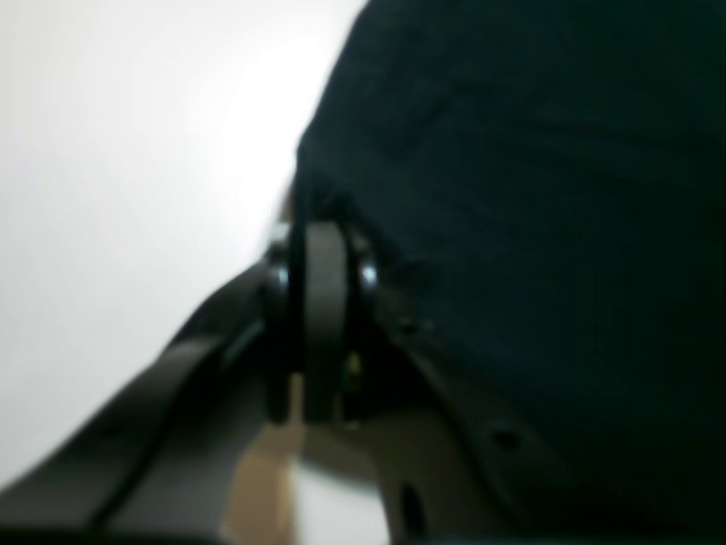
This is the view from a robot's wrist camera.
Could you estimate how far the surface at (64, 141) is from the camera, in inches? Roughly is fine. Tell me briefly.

The surface at (64, 141) appears at a camera distance of 6 inches.

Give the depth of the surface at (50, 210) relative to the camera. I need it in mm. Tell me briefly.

The distance between the lens and the surface at (50, 210) is 140 millimetres.

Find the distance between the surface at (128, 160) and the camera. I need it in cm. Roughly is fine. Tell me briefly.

Looking through the camera, the surface at (128, 160) is about 15 centimetres away.

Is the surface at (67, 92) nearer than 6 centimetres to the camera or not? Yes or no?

no

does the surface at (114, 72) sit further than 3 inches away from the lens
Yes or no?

yes

